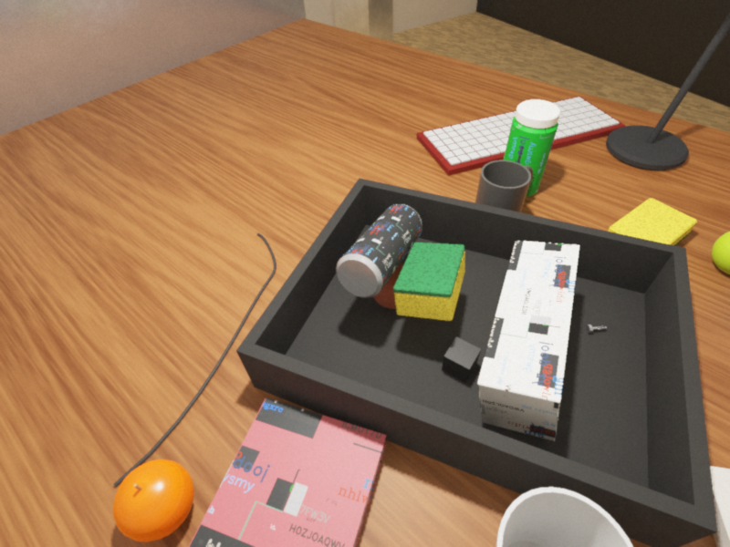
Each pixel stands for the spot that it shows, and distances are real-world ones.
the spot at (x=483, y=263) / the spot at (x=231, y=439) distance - 37.4 cm
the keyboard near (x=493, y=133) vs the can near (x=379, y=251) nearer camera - The can
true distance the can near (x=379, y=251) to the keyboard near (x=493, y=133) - 46.0 cm
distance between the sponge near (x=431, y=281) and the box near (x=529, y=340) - 10.8 cm
